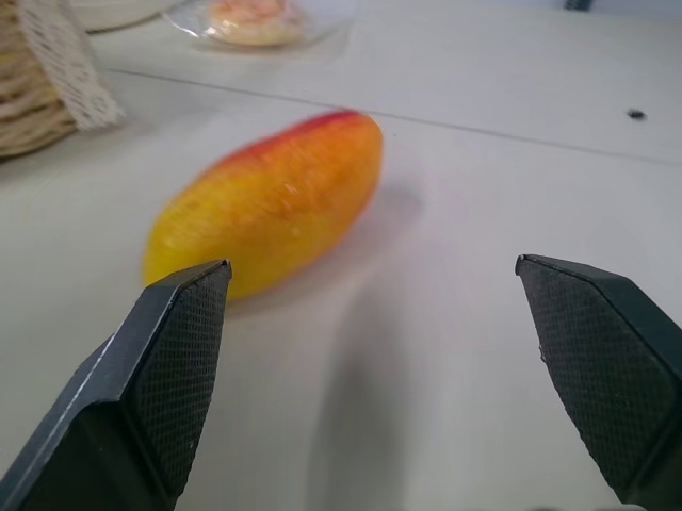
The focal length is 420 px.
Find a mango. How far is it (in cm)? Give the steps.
Pixel: (273, 204)
Edges: (232, 153), (298, 269)
Span in pixels = sqrt((298 - 232)^2 + (269 - 153)^2) = 133 px
Physical span: about 4.8 cm
Depth = focal length * physical span / span in pixels = 420 * 4.8 / 133 = 15.2 cm
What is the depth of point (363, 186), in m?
0.17
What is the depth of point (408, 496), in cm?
11.4
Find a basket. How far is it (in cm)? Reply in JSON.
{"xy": [36, 119], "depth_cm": 21.7}
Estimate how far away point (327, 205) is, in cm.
15.3
